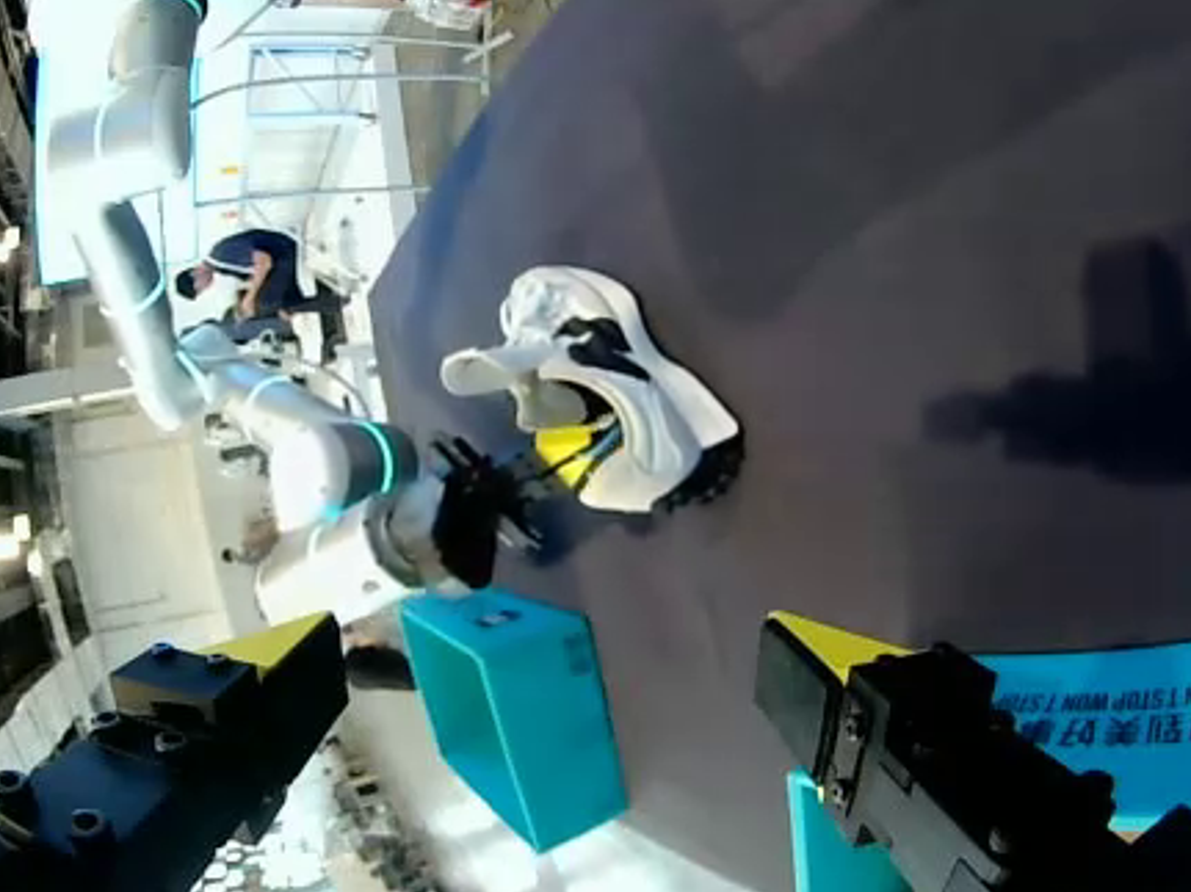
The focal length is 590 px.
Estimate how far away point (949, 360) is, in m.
0.276
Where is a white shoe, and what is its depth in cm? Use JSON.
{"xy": [587, 371], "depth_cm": 44.2}
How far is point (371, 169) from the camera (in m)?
3.161
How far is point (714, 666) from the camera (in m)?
0.475
